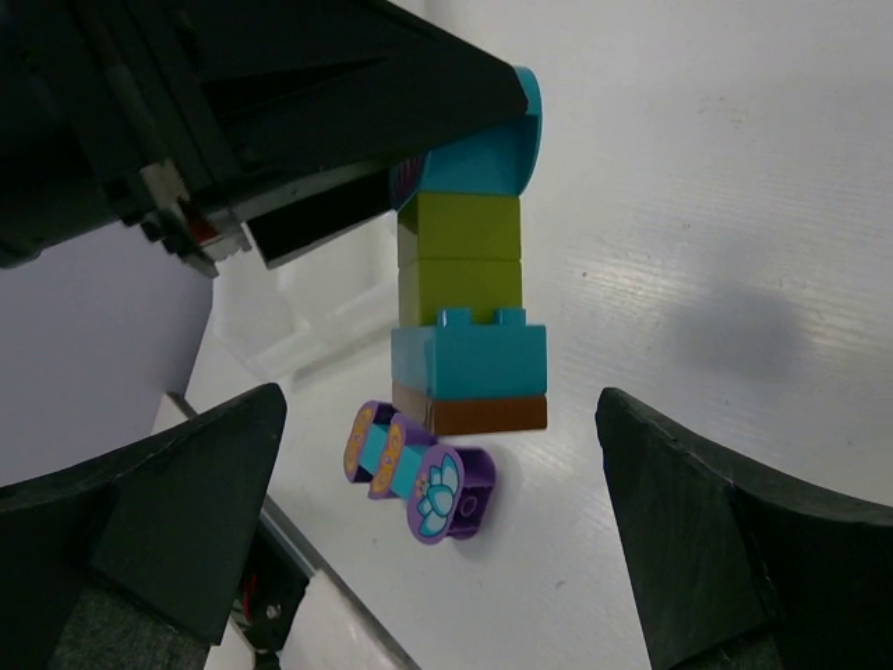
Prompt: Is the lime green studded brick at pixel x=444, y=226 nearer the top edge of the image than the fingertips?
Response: Yes.

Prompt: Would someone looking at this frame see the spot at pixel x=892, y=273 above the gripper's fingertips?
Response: Yes.

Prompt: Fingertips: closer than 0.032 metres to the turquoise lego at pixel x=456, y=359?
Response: Yes.

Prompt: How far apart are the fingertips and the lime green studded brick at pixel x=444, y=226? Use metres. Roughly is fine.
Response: It measures 0.05 metres.

